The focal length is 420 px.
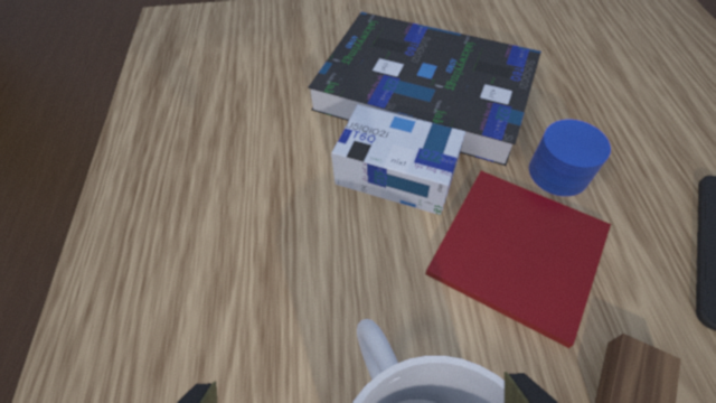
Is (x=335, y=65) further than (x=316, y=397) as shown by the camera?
Yes

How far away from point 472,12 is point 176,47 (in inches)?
13.96

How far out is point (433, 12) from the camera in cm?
51.5

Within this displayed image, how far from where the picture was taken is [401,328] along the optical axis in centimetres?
30.1

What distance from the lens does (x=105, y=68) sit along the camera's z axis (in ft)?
5.744

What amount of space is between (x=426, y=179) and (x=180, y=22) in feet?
1.276

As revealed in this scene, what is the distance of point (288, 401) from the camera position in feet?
0.907

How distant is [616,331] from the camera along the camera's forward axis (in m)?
0.296

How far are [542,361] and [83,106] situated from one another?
6.063 feet

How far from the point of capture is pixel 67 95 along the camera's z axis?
1.664 m

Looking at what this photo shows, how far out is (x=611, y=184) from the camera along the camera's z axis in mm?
367

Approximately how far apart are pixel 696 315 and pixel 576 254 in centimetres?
8.7

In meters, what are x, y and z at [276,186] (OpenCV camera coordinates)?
(-0.072, -0.013, 0.374)

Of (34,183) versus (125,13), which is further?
(125,13)

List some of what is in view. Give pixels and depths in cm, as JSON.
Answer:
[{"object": "block", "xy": [637, 373], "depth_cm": 26.0}, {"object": "cylinder", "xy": [568, 157], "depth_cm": 33.3}, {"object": "box", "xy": [397, 158], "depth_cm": 33.3}, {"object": "tile", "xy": [523, 256], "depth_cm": 32.1}, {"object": "book", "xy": [431, 81], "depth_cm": 40.3}]

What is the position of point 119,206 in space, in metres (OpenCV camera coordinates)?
(-0.207, 0.004, 0.366)

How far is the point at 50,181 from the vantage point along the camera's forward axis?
142.5 cm

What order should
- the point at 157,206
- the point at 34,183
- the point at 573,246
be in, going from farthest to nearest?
the point at 34,183 > the point at 157,206 > the point at 573,246
